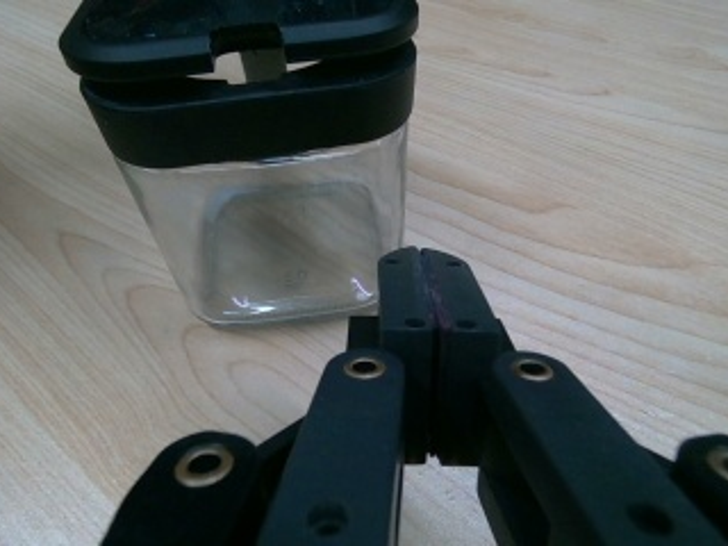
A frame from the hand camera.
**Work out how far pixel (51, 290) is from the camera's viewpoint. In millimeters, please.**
About 175 millimeters from the camera.

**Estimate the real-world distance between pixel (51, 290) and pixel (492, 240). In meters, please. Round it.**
I get 0.16 meters.

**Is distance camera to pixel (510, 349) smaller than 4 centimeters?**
no

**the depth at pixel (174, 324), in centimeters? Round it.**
16 centimeters from the camera.

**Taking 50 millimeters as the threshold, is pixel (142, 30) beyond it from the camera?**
yes

